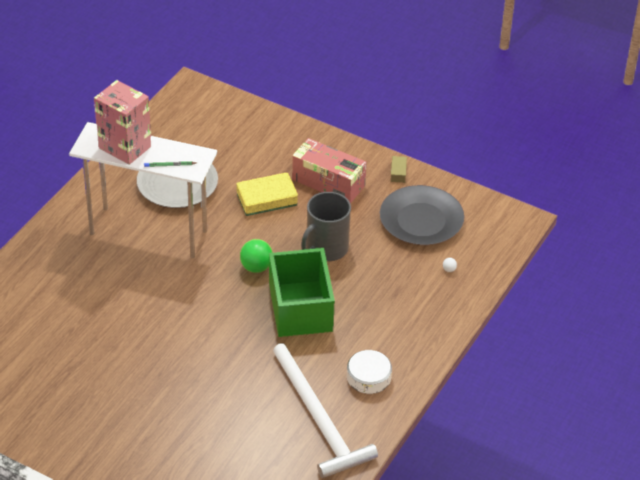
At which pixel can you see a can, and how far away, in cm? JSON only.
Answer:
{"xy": [369, 372], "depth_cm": 330.0}

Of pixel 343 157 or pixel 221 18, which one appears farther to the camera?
pixel 221 18

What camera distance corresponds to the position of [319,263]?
3.471 meters

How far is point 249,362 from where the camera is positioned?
3356 mm

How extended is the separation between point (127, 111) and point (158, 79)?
1.740m

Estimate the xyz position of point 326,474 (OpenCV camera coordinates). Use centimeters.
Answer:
(1.2, 42.1, 315.4)

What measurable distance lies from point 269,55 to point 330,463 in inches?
86.49

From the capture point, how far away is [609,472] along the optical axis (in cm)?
408.9

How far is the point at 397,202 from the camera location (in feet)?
12.011

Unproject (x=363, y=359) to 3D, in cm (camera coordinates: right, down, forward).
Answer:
(8.2, 22.6, 332.2)

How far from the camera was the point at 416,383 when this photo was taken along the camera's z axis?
3.329 m

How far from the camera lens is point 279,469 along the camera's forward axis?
317.8cm

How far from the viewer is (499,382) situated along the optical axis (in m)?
4.274

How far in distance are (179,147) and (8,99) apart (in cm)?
165.0

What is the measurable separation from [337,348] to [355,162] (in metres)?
0.460

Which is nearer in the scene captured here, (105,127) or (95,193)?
(105,127)

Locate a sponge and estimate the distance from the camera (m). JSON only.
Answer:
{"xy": [267, 194], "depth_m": 3.638}

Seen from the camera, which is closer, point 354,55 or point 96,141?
point 96,141

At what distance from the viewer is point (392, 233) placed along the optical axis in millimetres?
3585
